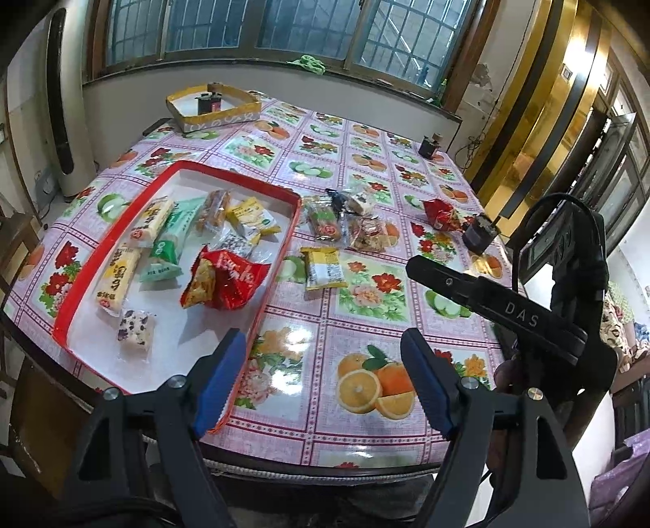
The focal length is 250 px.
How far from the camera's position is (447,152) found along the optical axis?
1.34 m

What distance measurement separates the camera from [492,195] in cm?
118.9

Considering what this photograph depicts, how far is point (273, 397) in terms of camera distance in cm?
19.0

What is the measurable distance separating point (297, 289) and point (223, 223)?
0.11 meters

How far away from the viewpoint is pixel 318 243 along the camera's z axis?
0.33m

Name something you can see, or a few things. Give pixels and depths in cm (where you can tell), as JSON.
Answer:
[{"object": "red packet", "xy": [225, 280], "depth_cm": 19.4}, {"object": "small dark bottle", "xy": [430, 146], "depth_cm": 64.6}, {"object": "yellow box", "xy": [223, 120], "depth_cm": 41.9}, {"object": "fruit-patterned cloth", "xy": [365, 308], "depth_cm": 27.9}, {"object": "yellow packet", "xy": [323, 268], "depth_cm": 28.5}, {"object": "red-rimmed tray", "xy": [284, 237]}]

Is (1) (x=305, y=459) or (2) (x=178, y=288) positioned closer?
(1) (x=305, y=459)

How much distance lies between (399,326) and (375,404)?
0.326ft

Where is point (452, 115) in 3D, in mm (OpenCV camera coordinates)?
(781, -914, 1144)

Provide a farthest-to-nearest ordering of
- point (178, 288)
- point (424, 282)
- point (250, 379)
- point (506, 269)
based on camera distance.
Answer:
point (506, 269), point (178, 288), point (250, 379), point (424, 282)

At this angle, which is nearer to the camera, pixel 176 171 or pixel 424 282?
pixel 424 282

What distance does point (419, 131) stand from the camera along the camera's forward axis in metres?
1.26

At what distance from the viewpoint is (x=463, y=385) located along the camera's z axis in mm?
70

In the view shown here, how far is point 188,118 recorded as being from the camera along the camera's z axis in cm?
36.6

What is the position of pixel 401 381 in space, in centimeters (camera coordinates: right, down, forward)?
(8.0, 11.4, 22.5)

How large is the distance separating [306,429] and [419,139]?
1.57 metres

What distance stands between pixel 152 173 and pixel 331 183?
0.30 meters

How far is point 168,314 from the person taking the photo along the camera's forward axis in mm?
202
